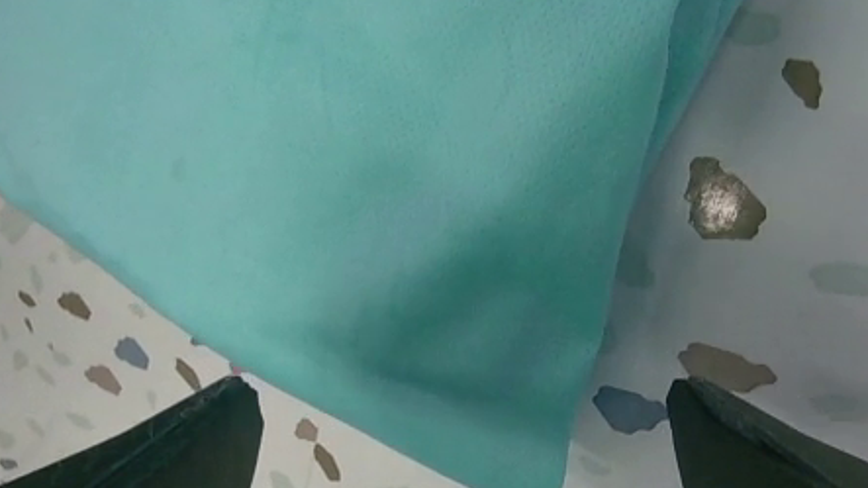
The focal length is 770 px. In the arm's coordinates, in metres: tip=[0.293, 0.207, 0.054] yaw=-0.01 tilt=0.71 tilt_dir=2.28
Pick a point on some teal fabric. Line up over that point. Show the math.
Teal fabric: pixel (345, 81)
Spot straight below the gripper: (493, 366)
Offset right in the picture ≈ -0.038 m
Offset up in the picture ≈ 0.056 m
Picture right, in the arm's axes = (cos(yaw), sin(yaw)) = (cos(-0.01), sin(-0.01)) = (1.000, -0.010)
Picture up, in the arm's axes = (-sin(yaw), cos(yaw)) = (0.010, 1.000)
Move = offset right × picture right + offset up × picture up = -0.038 × (1.000, -0.010) + 0.056 × (0.010, 1.000) = (-0.037, 0.056) m
New position = tip + move = (0.293, 0.207) + (-0.037, 0.056) = (0.256, 0.263) m
Distance to move = √((-0.037)² + 0.056²) = 0.067 m
Lined up to begin with (within 0.02 m)? 0.067 ≥ 0.02, so no
